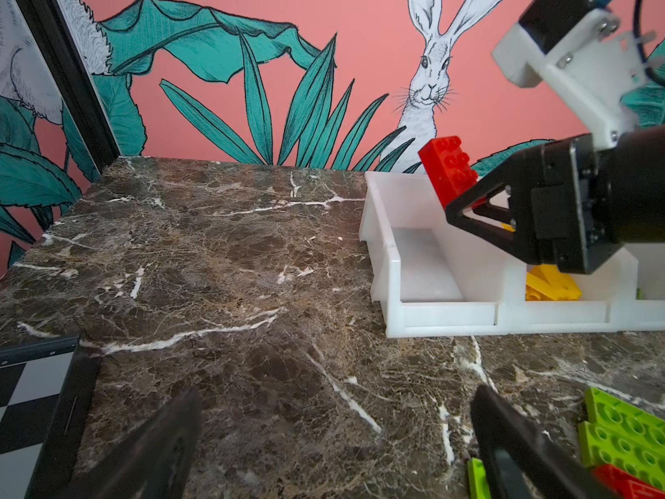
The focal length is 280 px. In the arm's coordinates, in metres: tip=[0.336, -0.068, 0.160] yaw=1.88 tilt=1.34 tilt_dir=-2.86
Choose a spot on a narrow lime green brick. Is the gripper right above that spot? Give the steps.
Narrow lime green brick: pixel (650, 432)
Going straight down, the gripper lands: below the image
Error right in the image ≈ 0.278 m
Error up in the image ≈ 0.040 m
Image right, in the arm's axes = (cos(yaw), sin(yaw)) = (cos(1.88), sin(1.88)) = (-0.304, 0.953)
Image up, in the arm's axes = (-sin(yaw), cos(yaw)) = (-0.953, -0.304)
Move = error right · image right + error up · image up = 0.278 · (-0.304, 0.953) + 0.040 · (-0.953, -0.304) = (-0.123, 0.253) m
Goal = tip + move = (0.336, -0.068) + (-0.123, 0.253) = (0.213, 0.185) m
Distance to move = √((-0.123)² + 0.253²) = 0.281 m
Lined up (within 0.02 m)? 0.281 ≥ 0.02, so no
